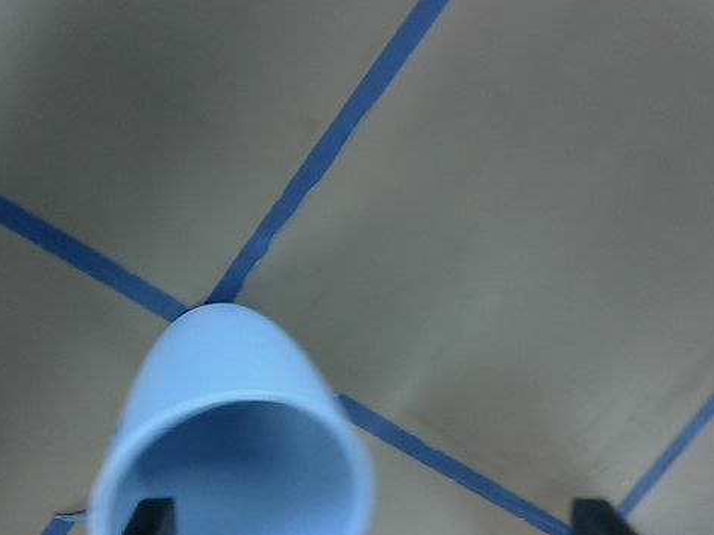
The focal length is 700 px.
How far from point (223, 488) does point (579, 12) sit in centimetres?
24.9

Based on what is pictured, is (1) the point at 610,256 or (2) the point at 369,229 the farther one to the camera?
(1) the point at 610,256

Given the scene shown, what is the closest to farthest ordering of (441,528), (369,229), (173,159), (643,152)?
1. (173,159)
2. (369,229)
3. (643,152)
4. (441,528)

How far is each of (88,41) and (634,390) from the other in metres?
0.310

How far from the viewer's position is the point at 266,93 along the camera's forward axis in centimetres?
28.5

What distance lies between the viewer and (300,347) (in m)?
0.323

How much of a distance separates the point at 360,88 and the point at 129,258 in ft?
0.394

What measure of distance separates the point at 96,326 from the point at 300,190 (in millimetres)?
106

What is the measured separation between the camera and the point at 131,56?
26.8cm

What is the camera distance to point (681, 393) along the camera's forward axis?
0.383 m

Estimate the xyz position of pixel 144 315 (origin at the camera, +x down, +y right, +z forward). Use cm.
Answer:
(2.1, -9.2, 30.1)

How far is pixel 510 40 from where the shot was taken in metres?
0.303

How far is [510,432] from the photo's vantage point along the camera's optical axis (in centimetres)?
36.5

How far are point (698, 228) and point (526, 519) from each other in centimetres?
17.4

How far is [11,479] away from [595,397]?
0.941 feet

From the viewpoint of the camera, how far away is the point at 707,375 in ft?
1.258

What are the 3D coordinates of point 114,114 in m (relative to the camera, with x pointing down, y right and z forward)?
(-0.061, -0.096, 0.273)

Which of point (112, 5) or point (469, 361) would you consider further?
point (469, 361)

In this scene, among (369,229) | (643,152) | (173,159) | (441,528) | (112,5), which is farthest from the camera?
(441,528)

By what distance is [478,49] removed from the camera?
0.301 meters

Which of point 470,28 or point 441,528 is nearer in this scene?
point 470,28

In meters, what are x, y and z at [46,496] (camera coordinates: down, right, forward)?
(0.105, -0.143, 0.314)

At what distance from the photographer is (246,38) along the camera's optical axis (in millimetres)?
277
